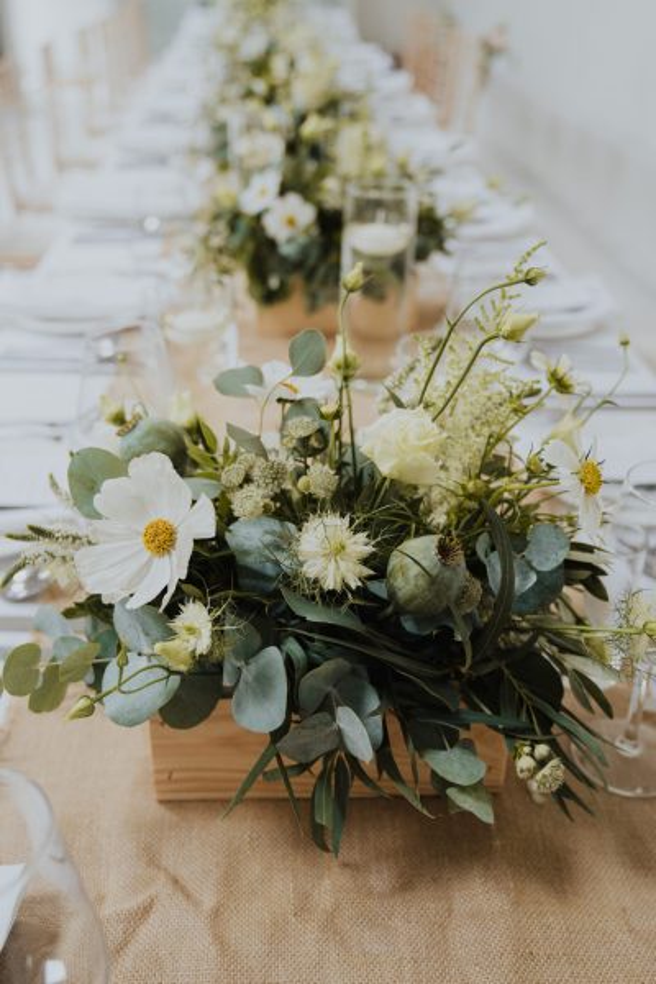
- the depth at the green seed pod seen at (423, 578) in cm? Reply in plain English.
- The green seed pod seen at (423, 578) appears at a camera distance of 93.1 cm.
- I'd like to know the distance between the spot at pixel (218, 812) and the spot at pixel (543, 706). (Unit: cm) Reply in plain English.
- The spot at pixel (543, 706) lies at a distance from the spot at pixel (218, 812) of about 25.4 cm.
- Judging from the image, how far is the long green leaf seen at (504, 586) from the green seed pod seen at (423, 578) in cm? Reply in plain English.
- Measured point to point, the long green leaf seen at (504, 586) and the green seed pod seen at (423, 578) are 5.5 cm apart.
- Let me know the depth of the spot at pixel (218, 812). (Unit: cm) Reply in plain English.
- The camera's distance to the spot at pixel (218, 812) comes out to 107.8 cm.
